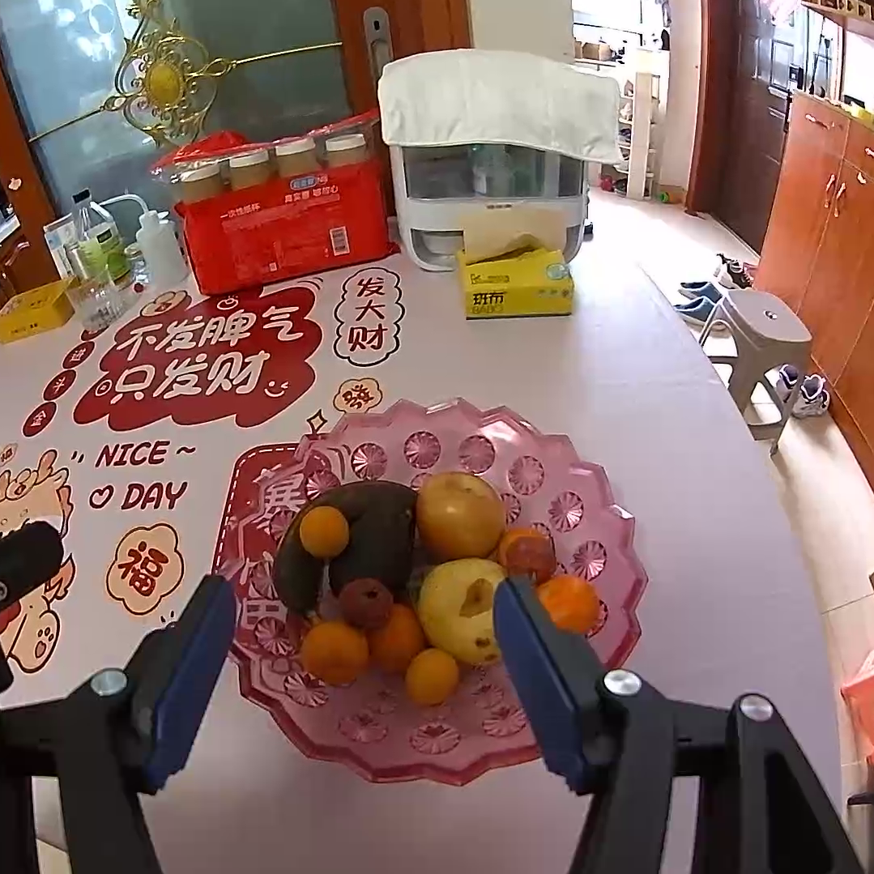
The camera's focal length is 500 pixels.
**Check whether the width of the wrinkled red fruit seen at (364,599) is under 2 centimeters.**
no

**Of the stool seen at (769,336) and the wrinkled red fruit seen at (364,599), which is a longer way from the camera?**
The stool, I'd say.

